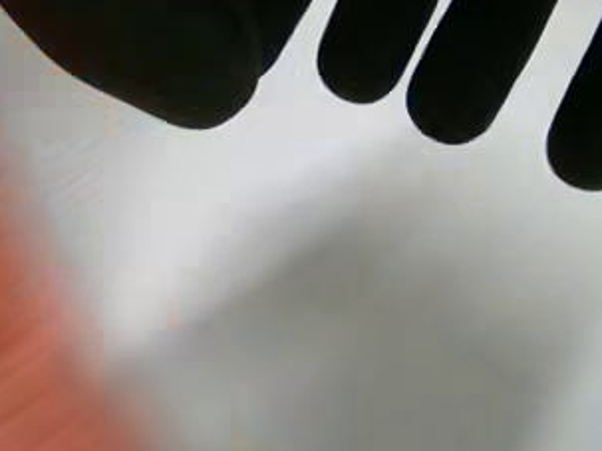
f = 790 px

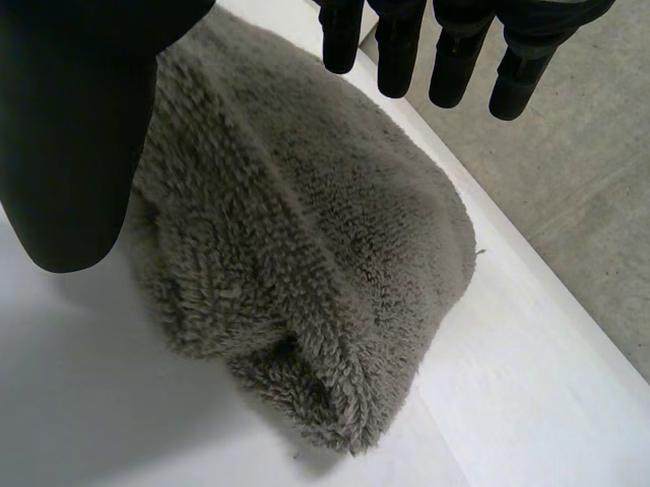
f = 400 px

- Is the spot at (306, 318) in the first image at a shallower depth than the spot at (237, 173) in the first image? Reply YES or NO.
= YES
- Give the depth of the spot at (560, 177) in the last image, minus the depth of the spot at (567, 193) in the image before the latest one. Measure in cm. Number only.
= 37.4
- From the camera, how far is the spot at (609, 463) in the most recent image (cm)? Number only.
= 25.6
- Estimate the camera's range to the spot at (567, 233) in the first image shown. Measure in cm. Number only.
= 24.0
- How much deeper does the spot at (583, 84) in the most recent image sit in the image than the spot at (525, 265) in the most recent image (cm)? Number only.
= 11.7
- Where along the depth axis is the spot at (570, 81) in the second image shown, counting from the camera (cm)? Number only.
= 62.9
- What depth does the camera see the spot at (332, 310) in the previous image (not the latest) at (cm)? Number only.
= 19.6
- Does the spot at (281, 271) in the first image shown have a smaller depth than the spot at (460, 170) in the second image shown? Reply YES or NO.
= YES
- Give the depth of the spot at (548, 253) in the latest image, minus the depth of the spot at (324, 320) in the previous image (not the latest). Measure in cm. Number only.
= 43.8
